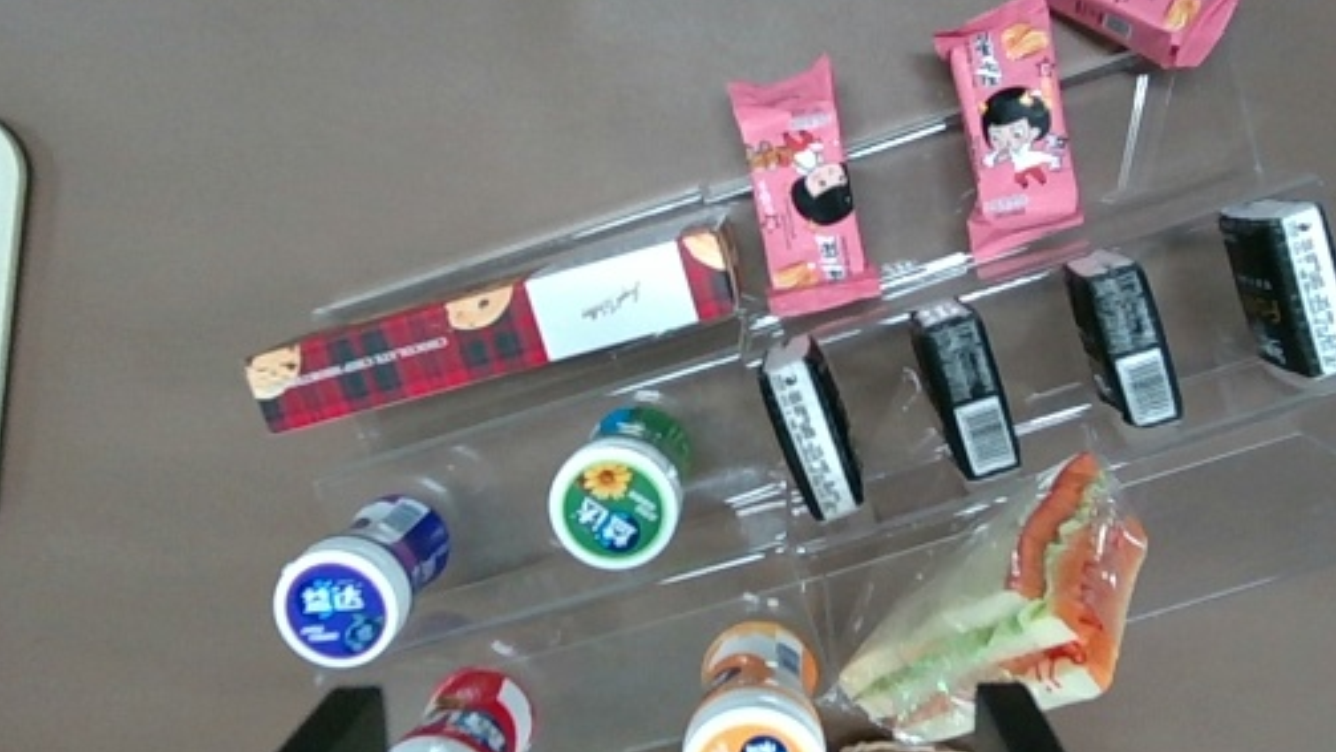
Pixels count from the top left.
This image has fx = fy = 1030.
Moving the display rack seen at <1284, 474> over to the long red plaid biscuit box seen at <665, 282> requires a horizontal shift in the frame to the left.
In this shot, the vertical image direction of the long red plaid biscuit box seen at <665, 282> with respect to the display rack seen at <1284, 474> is up.
